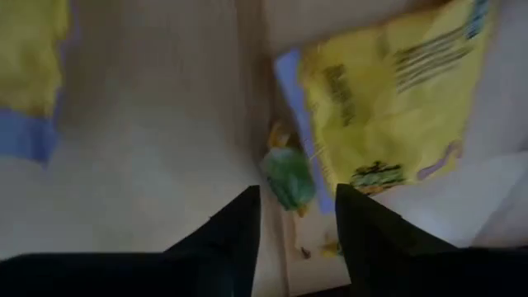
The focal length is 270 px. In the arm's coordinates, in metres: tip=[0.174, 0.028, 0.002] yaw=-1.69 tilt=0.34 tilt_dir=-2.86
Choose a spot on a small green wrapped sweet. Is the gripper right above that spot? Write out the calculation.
Small green wrapped sweet: at (289, 178)
Spot straight below the gripper: (290, 189)
Error right in the image ≈ -0.001 m
Error up in the image ≈ 0.005 m
Image right, in the arm's axes = (cos(yaw), sin(yaw)) = (cos(-1.69), sin(-1.69)) = (-0.119, -0.993)
Image up, in the arm's axes = (-sin(yaw), cos(yaw)) = (0.993, -0.119)
Move = error right × image right + error up × image up = -0.001 × (-0.119, -0.993) + 0.005 × (0.993, -0.119) = (0.005, 0.000) m
Target = tip + move = (0.174, 0.028) + (0.005, 0.000) = (0.179, 0.028) m
Distance to move = √(0.005² + 0.000²) = 0.005 m
Lined up (within 0.02 m)? 0.005 < 0.02, so yes
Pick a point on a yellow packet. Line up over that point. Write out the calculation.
Yellow packet: at (388, 98)
Spot straight below the gripper: (290, 189)
Error right in the image ≈ 0.033 m
Error up in the image ≈ 0.038 m
Image right, in the arm's axes = (cos(yaw), sin(yaw)) = (cos(-1.69), sin(-1.69)) = (-0.119, -0.993)
Image up, in the arm's axes = (-sin(yaw), cos(yaw)) = (0.993, -0.119)
Move = error right × image right + error up × image up = 0.033 × (-0.119, -0.993) + 0.038 × (0.993, -0.119) = (0.034, -0.037) m
Target = tip + move = (0.174, 0.028) + (0.034, -0.037) = (0.208, -0.009) m
Distance to move = √(0.034² + (-0.037)²) = 0.050 m
Already lined up (within 0.02 m)? 0.050 ≥ 0.02, so no
